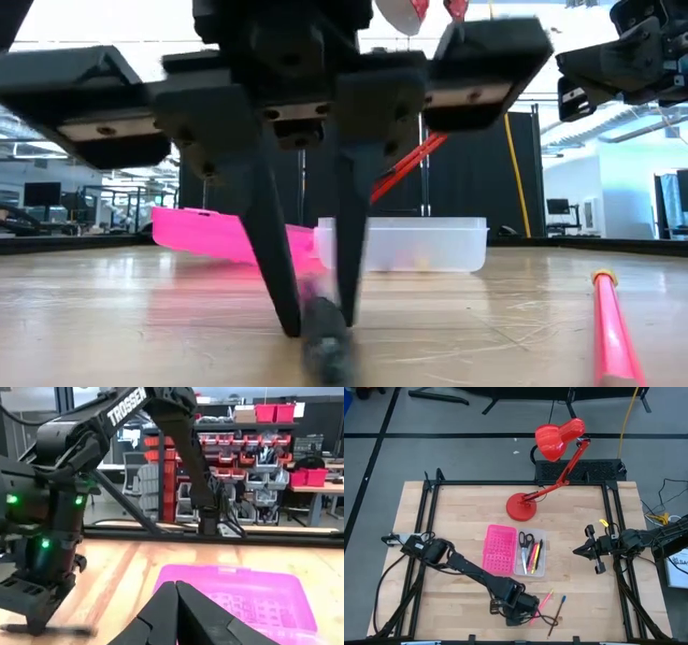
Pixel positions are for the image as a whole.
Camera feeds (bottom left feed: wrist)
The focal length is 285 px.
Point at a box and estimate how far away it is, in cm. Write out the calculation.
Position in the image: (242, 599)
Edges: (187, 565), (316, 622)
Size in pixels = sqrt((316 - 187)^2 + (622 - 565)^2) = 141 px
True size ≈ 21.0 cm
Depth = focal length * true size / size in pixels = 285 * 21.0 / 141 = 42.4 cm
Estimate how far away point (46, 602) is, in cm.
34.0
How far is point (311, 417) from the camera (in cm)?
359.7
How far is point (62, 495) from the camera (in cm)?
32.1
